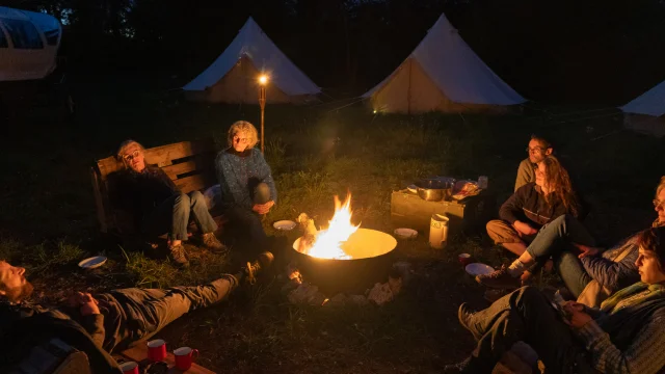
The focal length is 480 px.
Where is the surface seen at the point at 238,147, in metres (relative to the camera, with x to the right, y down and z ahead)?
(-0.95, -0.40, 4.88)

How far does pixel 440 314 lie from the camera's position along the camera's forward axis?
3803mm

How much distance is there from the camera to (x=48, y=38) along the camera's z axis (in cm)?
1319

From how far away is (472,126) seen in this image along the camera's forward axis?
11281 mm

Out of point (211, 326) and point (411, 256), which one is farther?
point (411, 256)

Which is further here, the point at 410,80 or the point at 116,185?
the point at 410,80

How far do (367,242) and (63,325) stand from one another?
2838 millimetres

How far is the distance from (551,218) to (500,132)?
7043 millimetres

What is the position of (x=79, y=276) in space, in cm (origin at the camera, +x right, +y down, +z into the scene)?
(-227, 81, 434)

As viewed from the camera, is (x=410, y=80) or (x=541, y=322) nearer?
(x=541, y=322)

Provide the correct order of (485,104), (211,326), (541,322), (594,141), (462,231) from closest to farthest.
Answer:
(541,322), (211,326), (462,231), (594,141), (485,104)

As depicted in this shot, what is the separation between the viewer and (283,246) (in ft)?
16.0

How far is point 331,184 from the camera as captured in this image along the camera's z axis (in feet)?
22.7

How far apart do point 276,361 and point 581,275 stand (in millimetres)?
2188

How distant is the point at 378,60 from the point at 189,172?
60.9ft

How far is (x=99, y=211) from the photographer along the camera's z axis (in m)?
4.51

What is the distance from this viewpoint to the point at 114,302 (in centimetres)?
295

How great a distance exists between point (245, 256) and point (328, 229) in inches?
37.5

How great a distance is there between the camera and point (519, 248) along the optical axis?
14.4 ft

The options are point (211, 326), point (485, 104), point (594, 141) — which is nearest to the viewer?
point (211, 326)

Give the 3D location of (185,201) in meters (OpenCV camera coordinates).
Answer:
(-1.34, 0.13, 4.41)

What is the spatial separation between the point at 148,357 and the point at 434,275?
8.20 feet

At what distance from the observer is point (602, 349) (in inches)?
88.4
